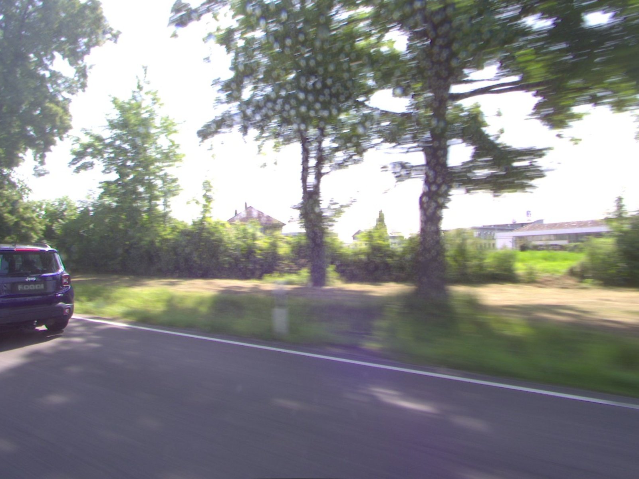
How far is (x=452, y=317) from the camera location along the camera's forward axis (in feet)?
26.3

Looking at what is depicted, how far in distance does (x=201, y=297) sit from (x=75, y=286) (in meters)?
4.64

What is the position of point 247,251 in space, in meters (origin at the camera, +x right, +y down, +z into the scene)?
(-3.97, 0.62, 21.32)

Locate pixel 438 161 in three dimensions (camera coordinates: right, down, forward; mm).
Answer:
(2580, -1633, 8725)

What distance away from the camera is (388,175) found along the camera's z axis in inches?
369

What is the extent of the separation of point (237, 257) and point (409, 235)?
924 cm

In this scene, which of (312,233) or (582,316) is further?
(312,233)

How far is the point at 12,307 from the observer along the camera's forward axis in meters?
5.67

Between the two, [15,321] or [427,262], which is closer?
[15,321]

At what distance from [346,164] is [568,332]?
10.3 meters

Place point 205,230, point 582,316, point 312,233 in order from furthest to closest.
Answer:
1. point 205,230
2. point 312,233
3. point 582,316

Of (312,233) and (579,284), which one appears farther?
(579,284)

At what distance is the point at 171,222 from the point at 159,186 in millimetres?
2608

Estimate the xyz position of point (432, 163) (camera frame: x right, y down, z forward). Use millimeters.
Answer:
(2482, -1616, 8823)

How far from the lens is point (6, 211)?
18.1 metres

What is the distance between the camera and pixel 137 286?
14142mm

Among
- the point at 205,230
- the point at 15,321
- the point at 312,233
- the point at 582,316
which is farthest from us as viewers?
the point at 205,230

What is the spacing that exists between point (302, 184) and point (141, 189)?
30.7 feet

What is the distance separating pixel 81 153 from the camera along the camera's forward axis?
62.3 feet

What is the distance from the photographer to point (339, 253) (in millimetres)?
20456

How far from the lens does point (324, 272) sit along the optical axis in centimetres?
1613

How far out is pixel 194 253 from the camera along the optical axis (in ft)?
70.0

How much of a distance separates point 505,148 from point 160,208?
18227mm
